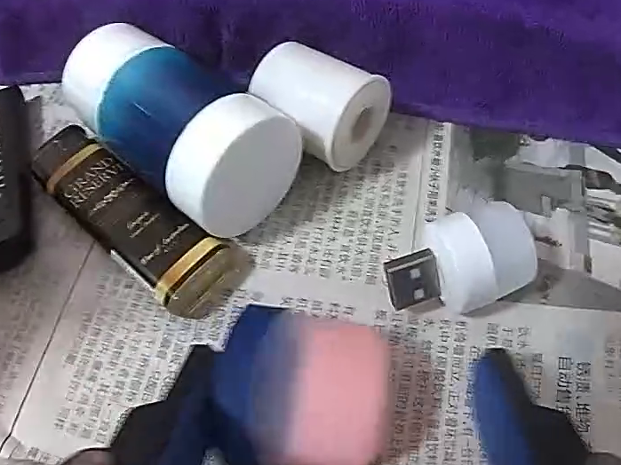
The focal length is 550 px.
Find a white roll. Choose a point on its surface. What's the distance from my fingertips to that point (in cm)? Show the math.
Where the fingertips would meet: at (354, 370), depth ≈ 12.9 cm
White roll: at (322, 105), depth ≈ 14.2 cm
Forward = object depth - fingertip depth = 14.2 - 12.9 = 1.3 cm
Right of the fingertips ≈ -0.8 cm
Down from the fingertips ≈ -6.7 cm
Total distance = √(forward² + right² + down²) = √(1.3² + (-0.8)² + (-6.7)²) = 6.9 cm
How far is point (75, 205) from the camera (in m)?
0.144
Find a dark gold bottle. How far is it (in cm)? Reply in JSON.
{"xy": [139, 227], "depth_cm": 13.9}
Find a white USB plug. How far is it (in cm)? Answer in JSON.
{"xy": [468, 258], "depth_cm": 12.0}
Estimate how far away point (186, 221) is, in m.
0.140
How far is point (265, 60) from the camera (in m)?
0.151
